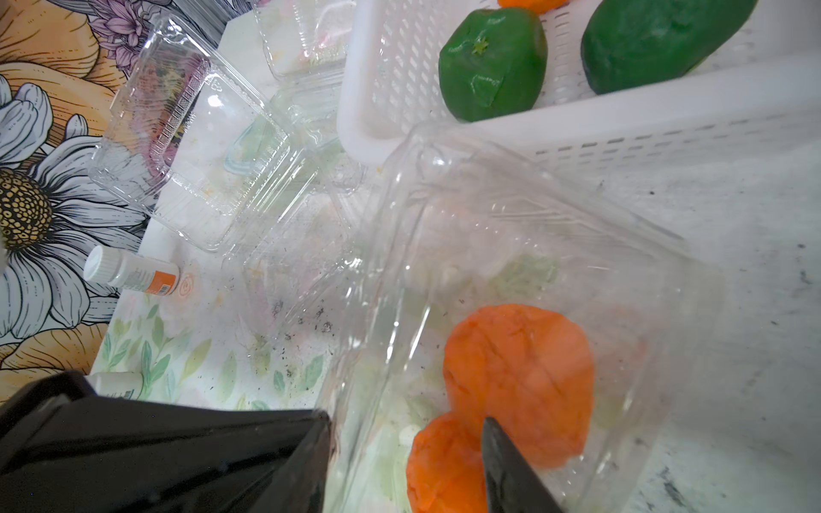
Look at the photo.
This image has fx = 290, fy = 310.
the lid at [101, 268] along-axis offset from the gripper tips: 223 millimetres
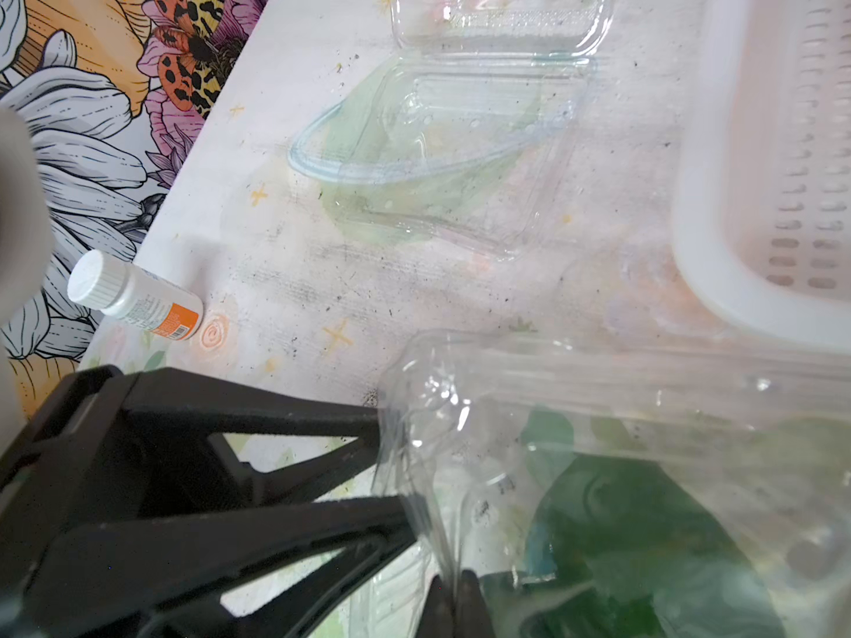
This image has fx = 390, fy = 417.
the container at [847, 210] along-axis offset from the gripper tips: 138 millimetres
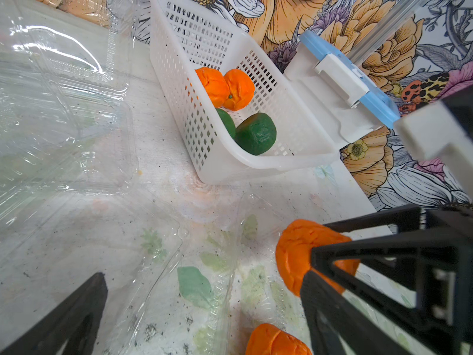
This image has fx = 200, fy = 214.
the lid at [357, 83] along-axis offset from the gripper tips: 316 millimetres
